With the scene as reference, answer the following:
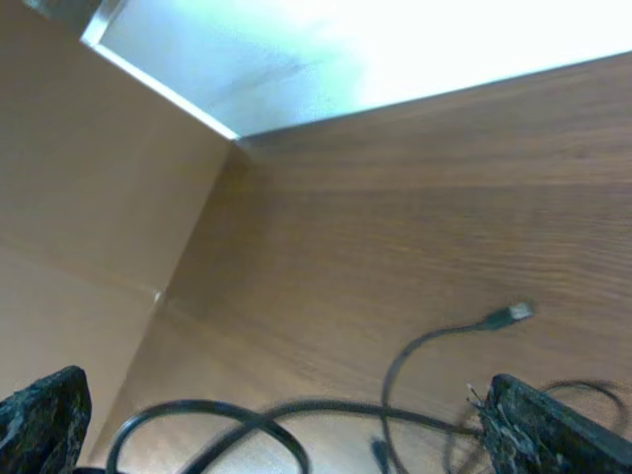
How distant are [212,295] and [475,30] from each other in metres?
0.607

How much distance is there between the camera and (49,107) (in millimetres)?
814

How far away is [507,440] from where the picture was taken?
0.088 m

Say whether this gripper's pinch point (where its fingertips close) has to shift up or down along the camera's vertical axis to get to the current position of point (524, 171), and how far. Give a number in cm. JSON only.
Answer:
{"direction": "up", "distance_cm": 10.4}

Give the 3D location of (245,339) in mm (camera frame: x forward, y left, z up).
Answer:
(680, 114, -163)

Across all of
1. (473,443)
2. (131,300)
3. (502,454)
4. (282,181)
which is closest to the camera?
(502,454)

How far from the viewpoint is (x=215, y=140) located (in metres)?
1.043

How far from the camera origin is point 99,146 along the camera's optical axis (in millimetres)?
875

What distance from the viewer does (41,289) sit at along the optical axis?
81.8cm

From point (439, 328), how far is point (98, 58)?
856 millimetres

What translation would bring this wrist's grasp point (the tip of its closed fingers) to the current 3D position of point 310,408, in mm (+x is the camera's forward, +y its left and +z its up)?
(431, 2, -177)

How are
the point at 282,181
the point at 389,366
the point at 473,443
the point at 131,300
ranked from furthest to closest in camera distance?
the point at 131,300 > the point at 282,181 > the point at 389,366 > the point at 473,443

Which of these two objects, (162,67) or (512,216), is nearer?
(512,216)

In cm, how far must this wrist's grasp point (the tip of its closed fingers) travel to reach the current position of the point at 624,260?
37.4

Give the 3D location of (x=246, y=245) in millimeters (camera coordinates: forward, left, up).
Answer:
(803, 132, -16)

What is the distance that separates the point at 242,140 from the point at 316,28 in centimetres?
49.2

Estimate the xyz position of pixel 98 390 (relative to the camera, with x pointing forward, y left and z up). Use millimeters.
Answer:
(894, 472, -332)

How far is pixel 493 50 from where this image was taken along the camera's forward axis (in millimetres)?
508

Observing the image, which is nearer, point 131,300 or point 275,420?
point 275,420

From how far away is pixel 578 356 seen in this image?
357mm

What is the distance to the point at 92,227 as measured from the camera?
87.3cm

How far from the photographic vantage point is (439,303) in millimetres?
467

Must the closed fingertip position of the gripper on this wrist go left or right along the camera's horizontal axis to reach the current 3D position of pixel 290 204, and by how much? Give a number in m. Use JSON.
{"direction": "left", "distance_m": 0.041}

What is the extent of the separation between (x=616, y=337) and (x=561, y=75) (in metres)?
0.295

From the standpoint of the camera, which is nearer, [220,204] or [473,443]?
[473,443]

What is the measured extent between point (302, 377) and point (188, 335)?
339 millimetres

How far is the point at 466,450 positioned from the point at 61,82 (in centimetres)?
92.9
